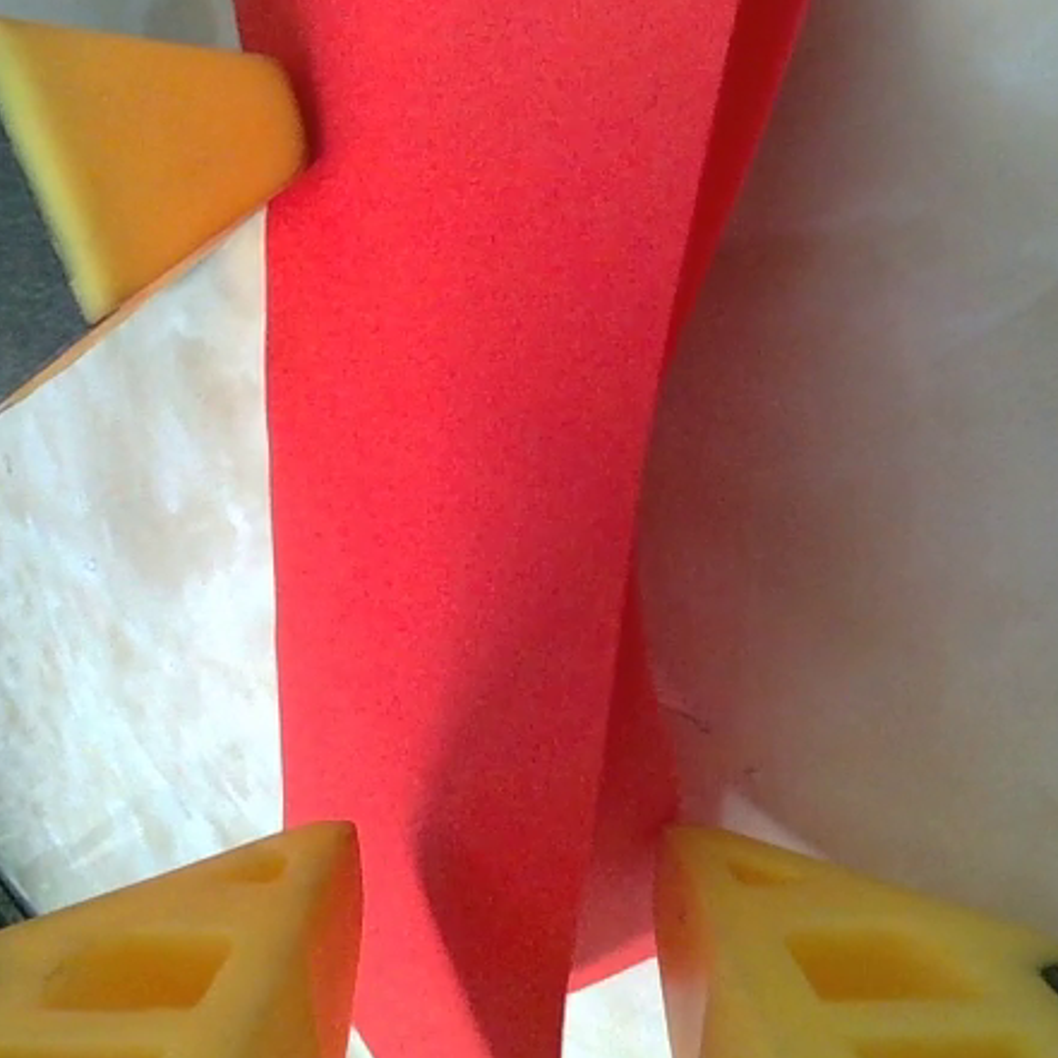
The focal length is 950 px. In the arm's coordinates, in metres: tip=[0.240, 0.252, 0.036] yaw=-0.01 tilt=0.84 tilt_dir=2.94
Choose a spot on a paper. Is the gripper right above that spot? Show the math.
Paper: pixel (481, 409)
Where the gripper would land: (604, 812)
Gap right in the image ≈ -0.027 m
Gap up in the image ≈ 0.040 m
Image right, in the arm's axes = (cos(yaw), sin(yaw)) = (cos(-0.01), sin(-0.01)) = (1.000, -0.010)
Image up, in the arm's axes = (-sin(yaw), cos(yaw)) = (0.010, 1.000)
Move = gap right × image right + gap up × image up = -0.027 × (1.000, -0.010) + 0.040 × (0.010, 1.000) = (-0.027, 0.040) m
New position = tip + move = (0.240, 0.252) + (-0.027, 0.040) = (0.213, 0.292) m
Length of the move = √((-0.027)² + 0.040²) = 0.048 m
Lined up (within 0.02 m)? 0.048 ≥ 0.02, so no
